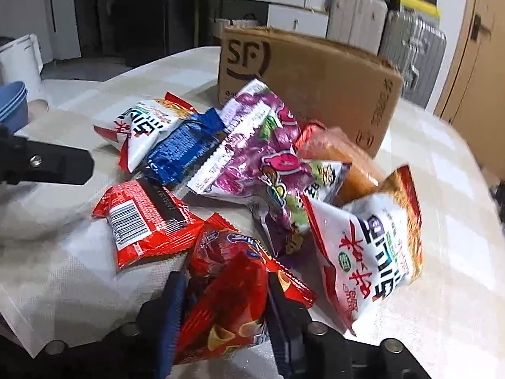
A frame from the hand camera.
In the depth comparison of the purple candy bag near (253, 153) and the white noodle bag near (375, 246), the closer one is the white noodle bag.
The straight-line distance between the red barcode packet near (142, 221) and the red chip bag near (231, 288) is 9.1 cm.
Edge to edge, the blue packet near (181, 149) spans 3.3 cm.
